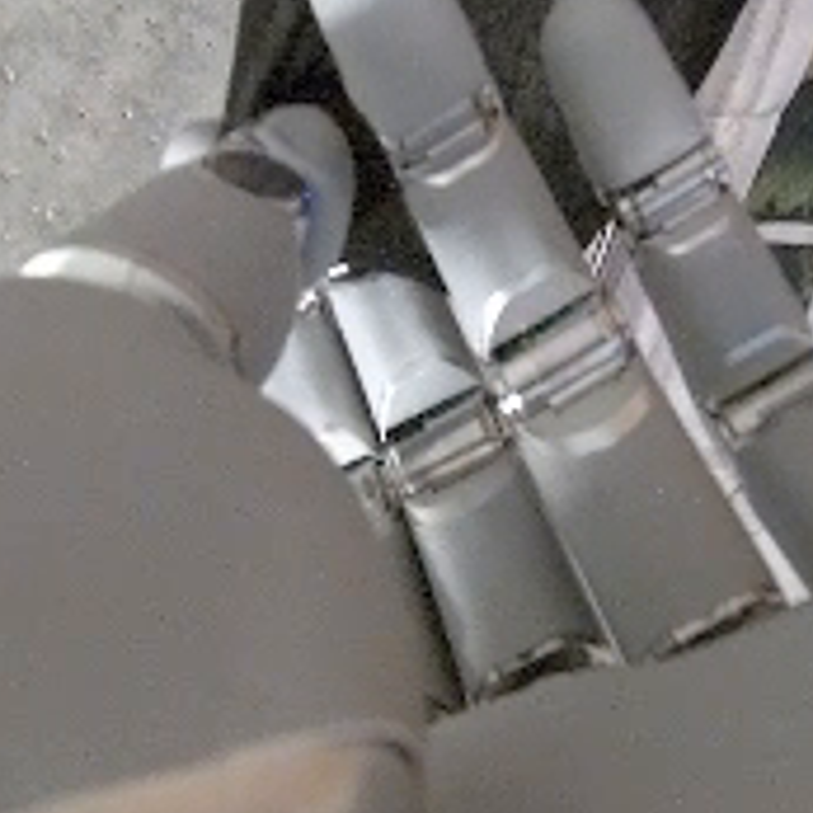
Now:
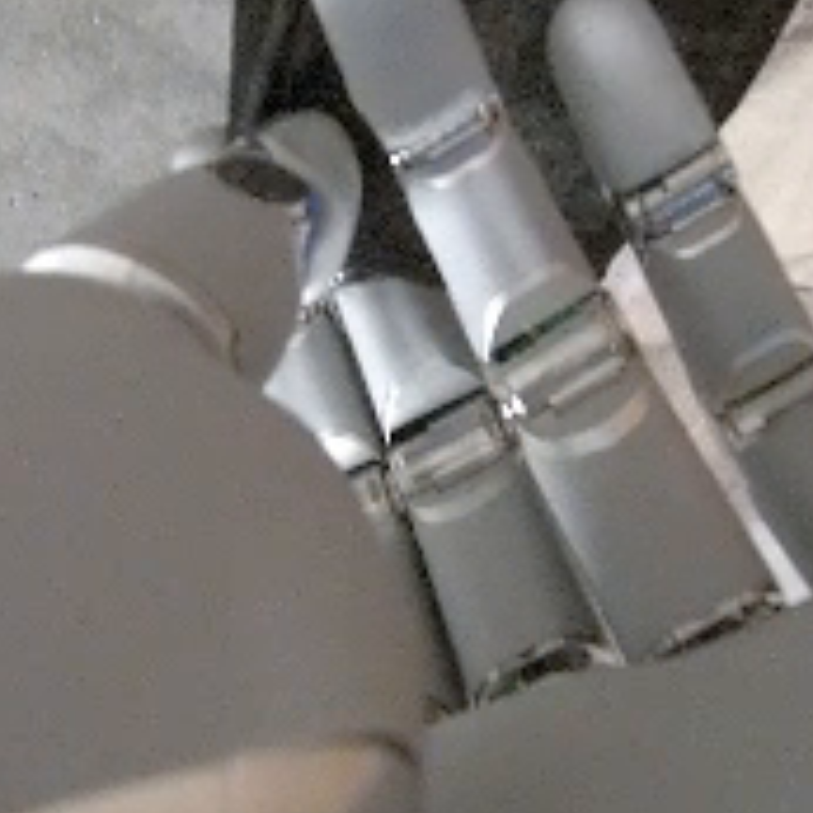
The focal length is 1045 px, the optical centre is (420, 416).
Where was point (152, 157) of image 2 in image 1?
hidden
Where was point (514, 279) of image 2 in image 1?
moved
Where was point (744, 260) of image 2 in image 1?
moved
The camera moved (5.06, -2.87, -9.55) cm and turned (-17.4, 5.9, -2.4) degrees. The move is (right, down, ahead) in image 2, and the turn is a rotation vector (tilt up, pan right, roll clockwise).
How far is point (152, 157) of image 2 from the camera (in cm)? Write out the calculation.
Match in image 1: hidden, so can't triangulate
Depth by eye ~ 89.4 cm
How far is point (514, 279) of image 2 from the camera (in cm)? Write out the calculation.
Match in image 1: it moved, so can't triangulate
Depth by eye ~ 11.5 cm
